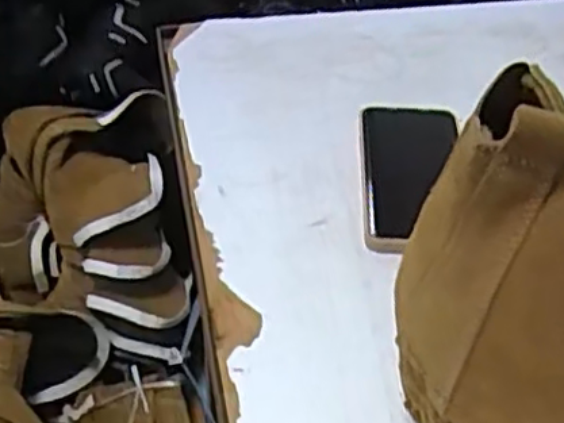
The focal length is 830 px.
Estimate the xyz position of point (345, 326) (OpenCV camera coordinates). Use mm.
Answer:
(38, 69, 500)

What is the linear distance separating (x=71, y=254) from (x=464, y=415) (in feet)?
3.648

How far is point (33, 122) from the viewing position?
145.0 centimetres

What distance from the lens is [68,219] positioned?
1398 mm

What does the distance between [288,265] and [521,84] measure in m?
0.241

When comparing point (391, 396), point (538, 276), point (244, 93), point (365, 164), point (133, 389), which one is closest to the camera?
point (538, 276)

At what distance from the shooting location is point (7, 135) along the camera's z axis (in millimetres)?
1484

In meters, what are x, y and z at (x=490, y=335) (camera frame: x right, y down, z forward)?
(0.085, 0.051, 0.339)

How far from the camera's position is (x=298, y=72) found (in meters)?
0.744

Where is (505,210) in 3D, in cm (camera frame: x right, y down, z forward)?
(8.7, -0.1, 32.5)

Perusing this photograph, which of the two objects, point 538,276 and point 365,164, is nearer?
point 538,276

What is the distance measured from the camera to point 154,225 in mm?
1358

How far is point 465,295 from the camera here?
34.3 cm

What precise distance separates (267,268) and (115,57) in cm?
106.2

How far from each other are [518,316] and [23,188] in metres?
1.304

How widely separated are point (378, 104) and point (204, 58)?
0.579 ft

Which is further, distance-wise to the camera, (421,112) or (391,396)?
(421,112)

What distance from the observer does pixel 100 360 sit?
1.366 m

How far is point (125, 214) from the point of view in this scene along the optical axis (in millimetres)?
1253

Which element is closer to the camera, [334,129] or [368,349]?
[368,349]

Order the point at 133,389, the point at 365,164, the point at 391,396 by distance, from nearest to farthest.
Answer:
the point at 391,396 < the point at 365,164 < the point at 133,389

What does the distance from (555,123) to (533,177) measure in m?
0.024

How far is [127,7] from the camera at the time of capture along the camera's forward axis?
152.6 cm
